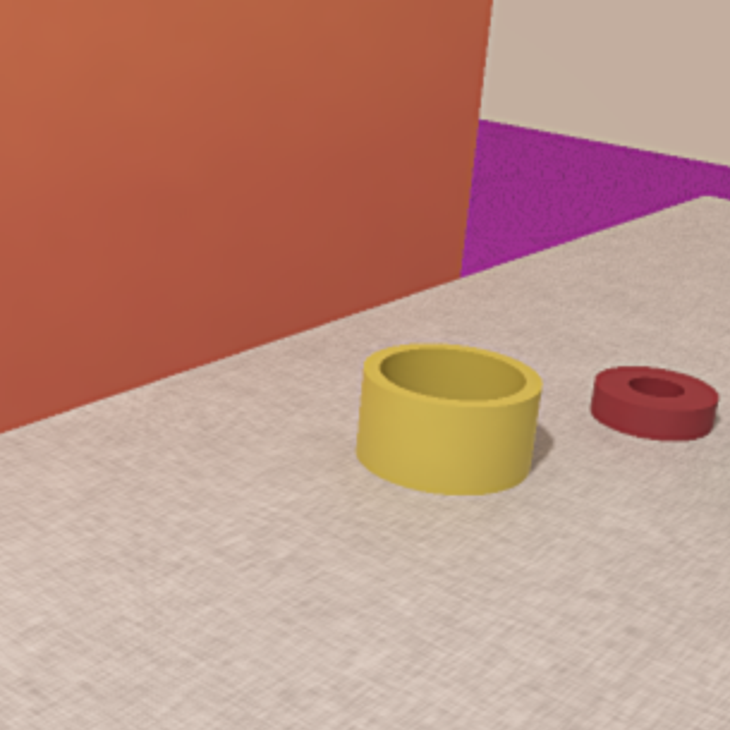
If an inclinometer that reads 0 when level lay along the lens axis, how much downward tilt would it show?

20°.

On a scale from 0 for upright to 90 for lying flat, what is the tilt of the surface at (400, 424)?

0°.

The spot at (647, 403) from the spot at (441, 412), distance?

16.1 centimeters.

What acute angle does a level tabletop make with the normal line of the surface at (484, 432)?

0°.

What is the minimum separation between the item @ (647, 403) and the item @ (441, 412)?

6.9 centimeters.

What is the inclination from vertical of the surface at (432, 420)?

0°.

